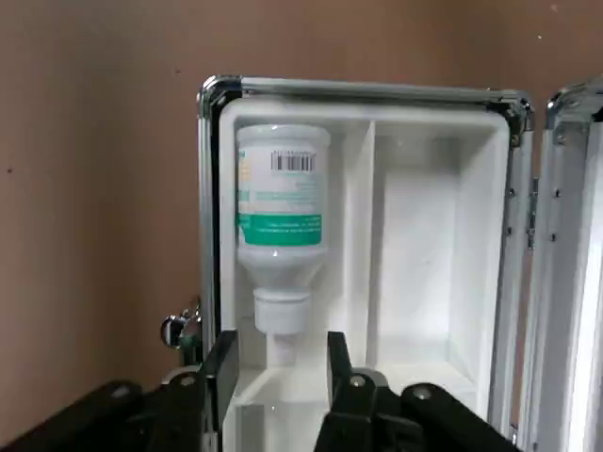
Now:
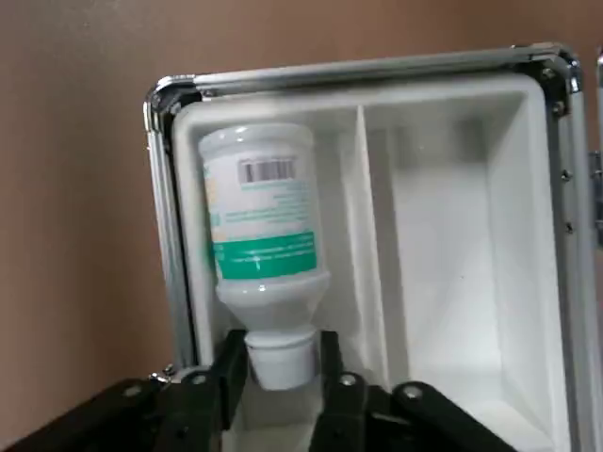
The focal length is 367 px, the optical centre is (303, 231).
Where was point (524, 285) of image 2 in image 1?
[473, 274]
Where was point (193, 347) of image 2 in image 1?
[216, 293]
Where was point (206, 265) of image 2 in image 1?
[233, 230]
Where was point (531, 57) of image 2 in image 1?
[500, 100]
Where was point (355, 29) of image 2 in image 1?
[366, 37]
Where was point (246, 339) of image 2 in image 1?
[255, 292]
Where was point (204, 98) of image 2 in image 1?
[244, 95]
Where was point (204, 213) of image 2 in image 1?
[235, 188]
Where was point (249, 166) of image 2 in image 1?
[280, 157]
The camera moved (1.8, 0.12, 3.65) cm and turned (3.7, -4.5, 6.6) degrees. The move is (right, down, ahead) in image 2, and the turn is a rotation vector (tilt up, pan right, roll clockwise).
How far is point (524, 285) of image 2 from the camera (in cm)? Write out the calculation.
Match in image 1: (473, 274)
Lens distortion: small
Without the rotation = (473, 274) rotated by (-3.7, 4.5, -6.6) degrees = (516, 278)
Shift in x = 516 - 524 = -8 px, too small to triangulate
Depth by eye: about 15.6 cm
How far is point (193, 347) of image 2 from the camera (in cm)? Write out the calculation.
Match in image 1: (216, 293)
Lens distortion: small
Without the rotation = (216, 293) rotated by (-3.7, 4.5, -6.6) degrees = (254, 325)
Shift in x = 254 - 193 = 61 px
Pixels from centre = 254 - 303 = -49 px
Depth = (focal length * move right - pixels from centre * move ahead) / shift = (367 * 1.8 - (-49) * 3.65) / 61 = (660.6 - (-178.85)) / 61 = 839.45 / 61 = 13.8 cm
